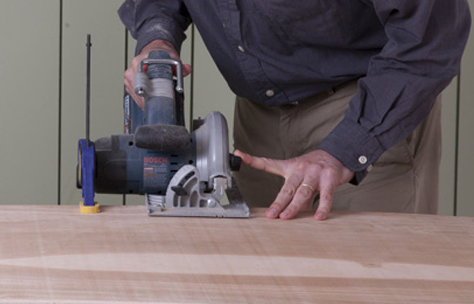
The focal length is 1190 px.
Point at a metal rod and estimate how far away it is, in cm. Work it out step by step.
Position in the image: (87, 92)
Opposite edges: (87, 145), (88, 34)
Apparent size = √((88 − 87)² + (145 − 34)²) = 111 px
Actual size ≈ 18.3 cm
Depth = focal length × actual size / apparent size = 1190 × 18.3 / 111 = 196.2 cm
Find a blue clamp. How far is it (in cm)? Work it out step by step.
Position in the image: (86, 170)
Opposite edges: (85, 139), (88, 206)
Apparent size = √((88 − 85)² + (206 − 139)²) = 67 px
Actual size ≈ 11.1 cm
Depth = focal length × actual size / apparent size = 1190 × 11.1 / 67 = 197.1 cm
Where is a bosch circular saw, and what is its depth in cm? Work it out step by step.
Position in the image: (164, 153)
Opposite edges: (87, 115), (245, 217)
Apparent size = √((245 − 87)² + (217 − 115)²) = 188 px
Actual size ≈ 32.1 cm
Depth = focal length × actual size / apparent size = 1190 × 32.1 / 188 = 203.2 cm
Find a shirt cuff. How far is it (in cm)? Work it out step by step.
Position in the image: (353, 148)
Opposite edges: (334, 128), (371, 167)
Apparent size = √((371 − 334)² + (167 − 128)²) = 54 px
Actual size ≈ 9.5 cm
Depth = focal length × actual size / apparent size = 1190 × 9.5 / 54 = 209.4 cm
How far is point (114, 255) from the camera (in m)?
1.717
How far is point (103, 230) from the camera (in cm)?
183.3
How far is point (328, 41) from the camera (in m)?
2.251
